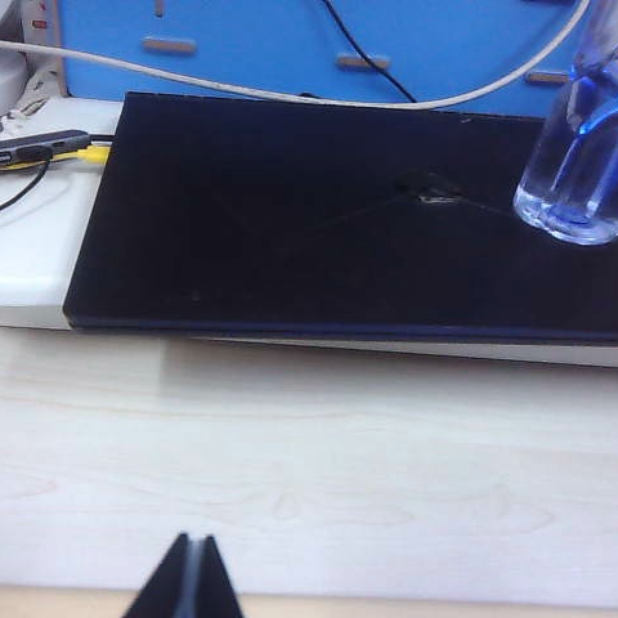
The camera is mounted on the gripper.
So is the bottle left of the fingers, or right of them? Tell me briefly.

Right for the bottle.

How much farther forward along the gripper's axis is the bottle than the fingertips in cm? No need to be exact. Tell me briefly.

Around 23 centimeters to go.

